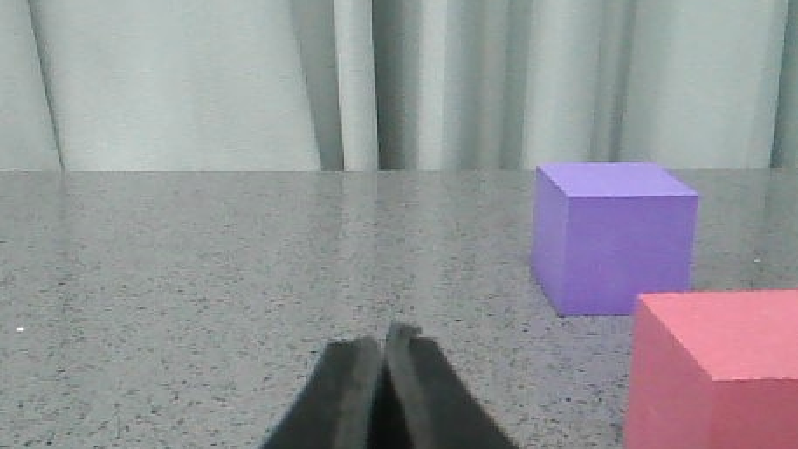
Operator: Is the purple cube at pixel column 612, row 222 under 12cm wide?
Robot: Yes.
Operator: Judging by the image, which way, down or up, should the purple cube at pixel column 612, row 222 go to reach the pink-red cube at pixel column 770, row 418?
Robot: Down.
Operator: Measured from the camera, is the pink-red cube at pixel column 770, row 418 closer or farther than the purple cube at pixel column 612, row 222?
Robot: Closer.
